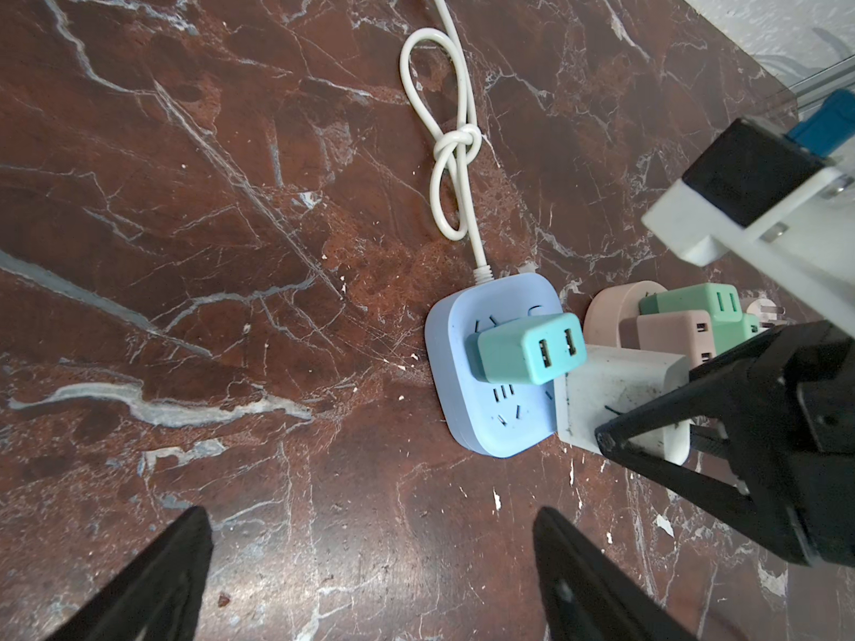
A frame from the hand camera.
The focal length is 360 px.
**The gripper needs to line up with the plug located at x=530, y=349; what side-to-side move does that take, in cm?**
7.6 cm right

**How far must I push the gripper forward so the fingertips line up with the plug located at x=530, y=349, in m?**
0.087 m

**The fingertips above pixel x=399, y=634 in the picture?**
yes

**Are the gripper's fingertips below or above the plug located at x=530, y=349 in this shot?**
below

